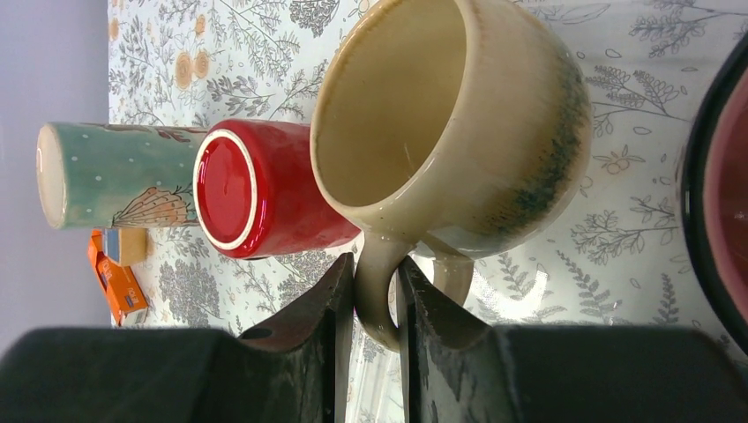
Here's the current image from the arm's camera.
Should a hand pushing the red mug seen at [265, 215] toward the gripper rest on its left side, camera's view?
Yes.
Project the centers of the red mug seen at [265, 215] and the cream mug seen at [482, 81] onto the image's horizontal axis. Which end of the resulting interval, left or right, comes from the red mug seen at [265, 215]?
Left.
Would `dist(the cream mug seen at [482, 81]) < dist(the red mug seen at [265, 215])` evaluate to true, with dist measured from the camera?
Yes.
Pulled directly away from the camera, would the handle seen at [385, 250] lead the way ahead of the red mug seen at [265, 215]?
No.
